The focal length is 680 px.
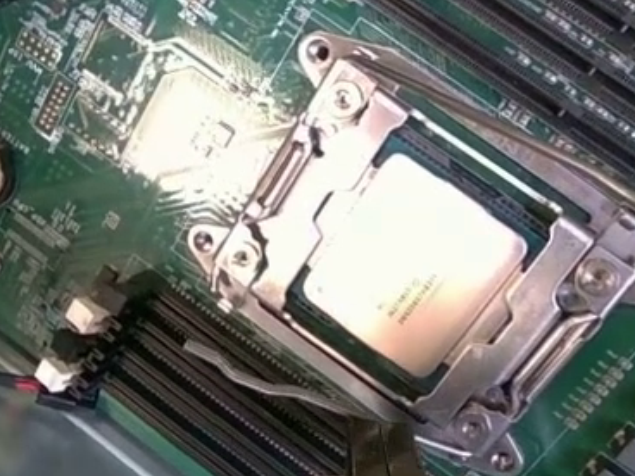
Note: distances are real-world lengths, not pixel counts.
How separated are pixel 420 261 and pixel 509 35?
2.09 inches

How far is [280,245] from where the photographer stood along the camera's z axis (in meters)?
0.167

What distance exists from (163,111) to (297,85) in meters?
0.037

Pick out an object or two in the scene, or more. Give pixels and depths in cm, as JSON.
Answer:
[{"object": "glossy green motherboard", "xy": [119, 107], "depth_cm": 17.9}, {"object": "cpu", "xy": [411, 263], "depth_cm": 15.7}]

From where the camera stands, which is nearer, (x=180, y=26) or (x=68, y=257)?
(x=180, y=26)

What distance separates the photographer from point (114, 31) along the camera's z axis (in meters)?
0.176

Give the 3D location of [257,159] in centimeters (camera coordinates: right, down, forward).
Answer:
(-1.5, -1.9, 17.0)

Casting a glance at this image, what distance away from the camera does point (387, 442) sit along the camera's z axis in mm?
142

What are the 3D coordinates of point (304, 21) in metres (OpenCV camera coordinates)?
(-0.003, -0.051, 0.162)

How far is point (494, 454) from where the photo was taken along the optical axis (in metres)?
0.166

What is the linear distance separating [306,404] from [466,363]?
44mm

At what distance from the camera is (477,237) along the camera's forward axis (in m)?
0.153

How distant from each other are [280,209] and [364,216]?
2.1cm

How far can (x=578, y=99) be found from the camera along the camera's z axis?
14.7 centimetres

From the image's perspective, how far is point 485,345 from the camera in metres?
0.156

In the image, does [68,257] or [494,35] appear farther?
[68,257]

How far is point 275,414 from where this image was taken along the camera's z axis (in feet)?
0.585

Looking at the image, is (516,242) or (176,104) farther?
(176,104)
